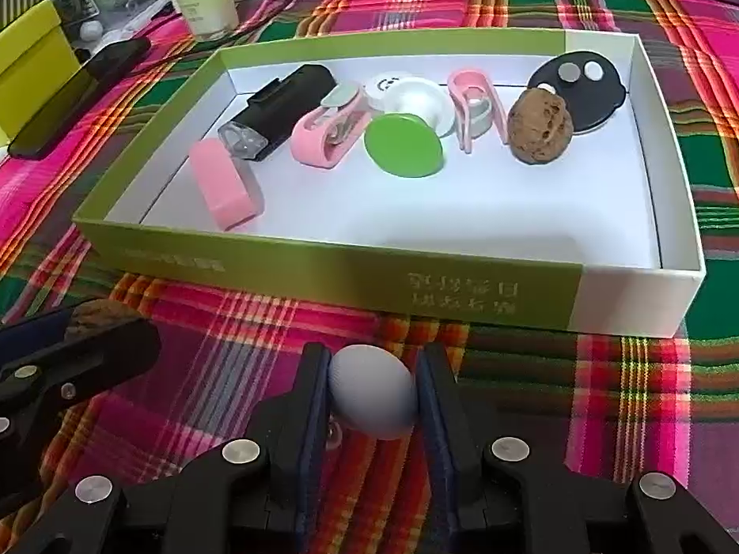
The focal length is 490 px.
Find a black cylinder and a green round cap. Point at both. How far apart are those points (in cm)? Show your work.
Black cylinder: pixel (285, 108), depth ≈ 24.0 cm
Green round cap: pixel (403, 144), depth ≈ 19.7 cm
Offset across the image ≈ 6.3 cm
Depth offset = 24.0 - 19.7 = 4.3 cm
Distance = √(offset across the image² + depth offset²) = √(6.3² + 4.3²) = 7.6 cm
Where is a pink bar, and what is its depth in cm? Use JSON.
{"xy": [225, 183], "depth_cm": 20.0}
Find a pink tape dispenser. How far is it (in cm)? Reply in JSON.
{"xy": [328, 132], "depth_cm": 21.8}
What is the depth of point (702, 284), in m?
0.143
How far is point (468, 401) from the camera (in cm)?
9.4
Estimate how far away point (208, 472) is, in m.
0.071
